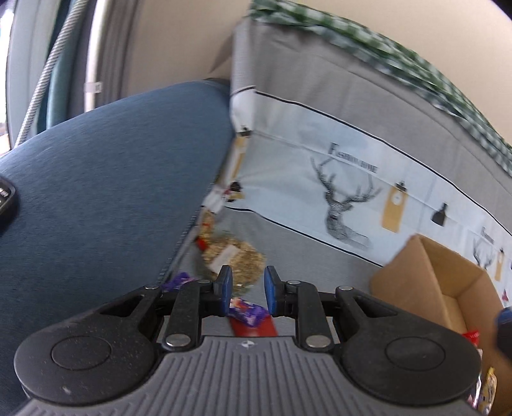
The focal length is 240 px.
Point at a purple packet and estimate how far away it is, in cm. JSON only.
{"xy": [251, 314], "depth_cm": 24.7}
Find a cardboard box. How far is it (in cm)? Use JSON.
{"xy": [429, 280], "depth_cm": 23.9}
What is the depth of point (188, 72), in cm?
63.7
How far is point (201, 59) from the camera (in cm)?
61.1
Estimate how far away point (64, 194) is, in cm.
11.5
